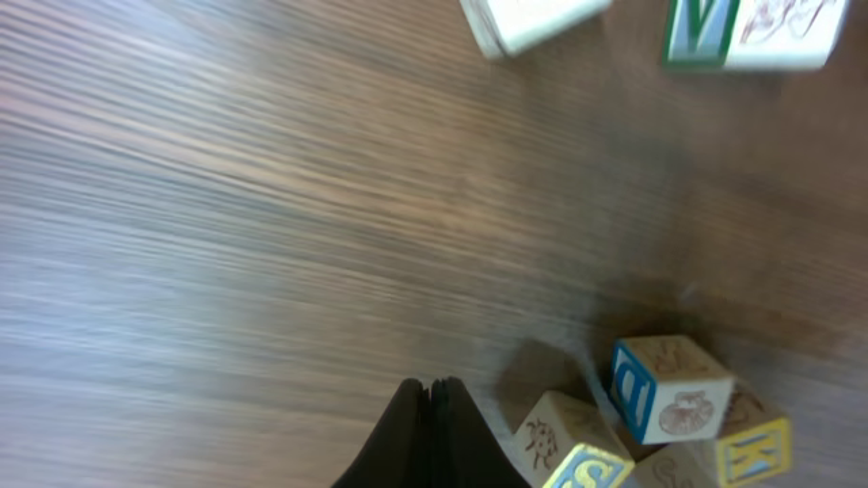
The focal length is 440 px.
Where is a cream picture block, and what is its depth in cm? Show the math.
Pixel: (670, 392)
Opposite edges: (669, 337), (674, 441)
Size in the image = sqrt((674 - 669)^2 + (441 - 337)^2) = 104 px
Actual size: about 3.9 cm
Distance from the camera = focal length * actual size / size in the image = 440 * 3.9 / 104 = 16.5 cm
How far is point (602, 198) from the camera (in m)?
0.160
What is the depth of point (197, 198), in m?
0.144
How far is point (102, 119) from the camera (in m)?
0.133
